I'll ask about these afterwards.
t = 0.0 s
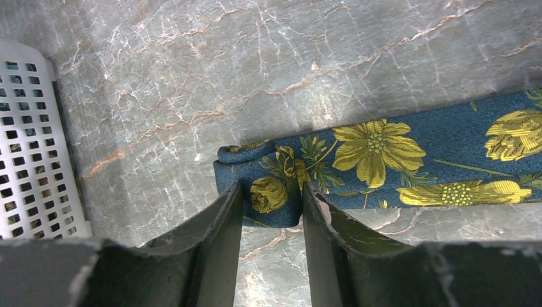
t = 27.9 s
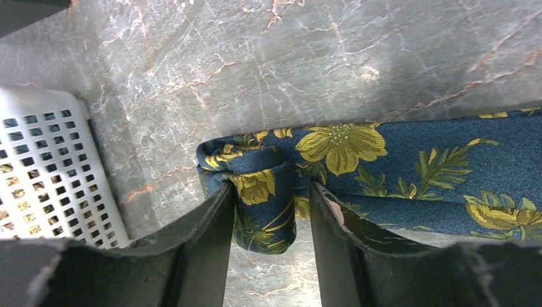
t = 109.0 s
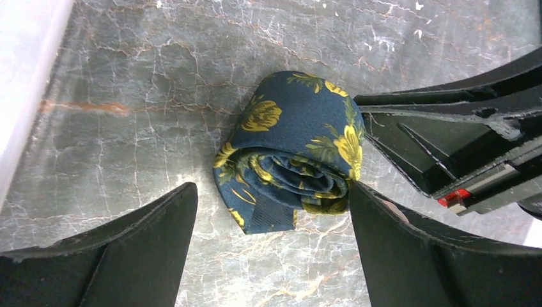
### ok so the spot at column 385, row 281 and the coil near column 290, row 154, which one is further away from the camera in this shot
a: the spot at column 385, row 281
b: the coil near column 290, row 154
b: the coil near column 290, row 154

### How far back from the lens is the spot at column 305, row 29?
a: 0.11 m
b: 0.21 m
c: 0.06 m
b: 0.21 m

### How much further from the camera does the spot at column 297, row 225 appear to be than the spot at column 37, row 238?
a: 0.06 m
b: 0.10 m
b: 0.10 m

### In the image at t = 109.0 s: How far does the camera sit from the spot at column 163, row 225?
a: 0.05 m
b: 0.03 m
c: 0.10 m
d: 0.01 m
c: 0.10 m

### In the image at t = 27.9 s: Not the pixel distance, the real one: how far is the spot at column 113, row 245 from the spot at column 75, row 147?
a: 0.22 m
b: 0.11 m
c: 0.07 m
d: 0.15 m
b: 0.11 m

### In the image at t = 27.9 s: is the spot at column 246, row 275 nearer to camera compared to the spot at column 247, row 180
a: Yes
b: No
b: No

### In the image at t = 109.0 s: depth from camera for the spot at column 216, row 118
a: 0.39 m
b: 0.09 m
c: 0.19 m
c: 0.19 m

